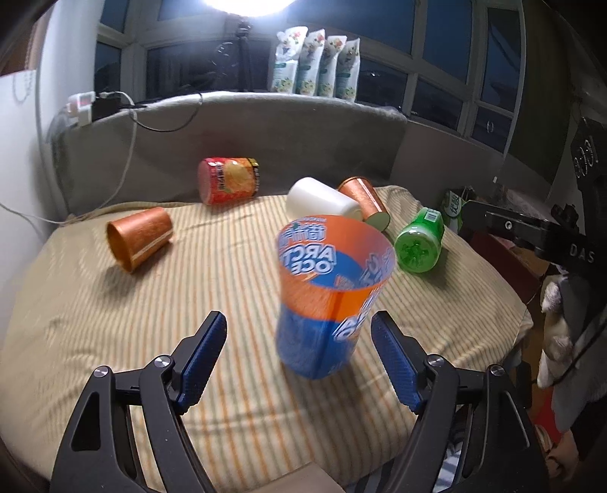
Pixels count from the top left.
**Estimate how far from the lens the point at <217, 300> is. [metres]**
Roughly 0.240m from the viewpoint.

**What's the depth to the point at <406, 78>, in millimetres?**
Its depth is about 1086mm.

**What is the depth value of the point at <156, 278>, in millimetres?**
251mm or so.

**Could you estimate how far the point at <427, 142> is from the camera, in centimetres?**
Maybe 53.9cm.

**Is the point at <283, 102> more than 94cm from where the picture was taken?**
nope

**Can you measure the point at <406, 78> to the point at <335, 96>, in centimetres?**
Somewhere around 102.5cm.

